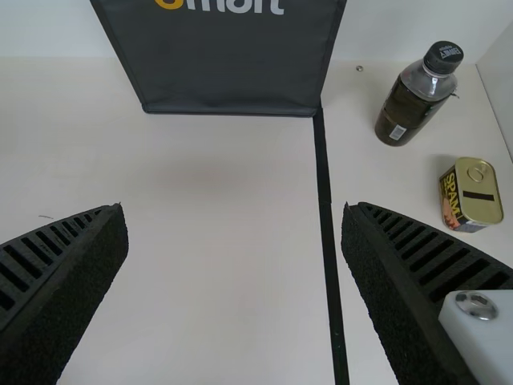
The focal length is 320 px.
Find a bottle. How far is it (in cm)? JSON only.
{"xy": [417, 95], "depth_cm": 42.1}
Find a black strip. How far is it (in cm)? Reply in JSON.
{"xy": [328, 233], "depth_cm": 45.4}
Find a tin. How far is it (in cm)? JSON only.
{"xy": [472, 195], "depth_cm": 43.1}
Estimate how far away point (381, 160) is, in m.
0.506
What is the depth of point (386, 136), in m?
0.504
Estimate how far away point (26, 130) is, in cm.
52.2
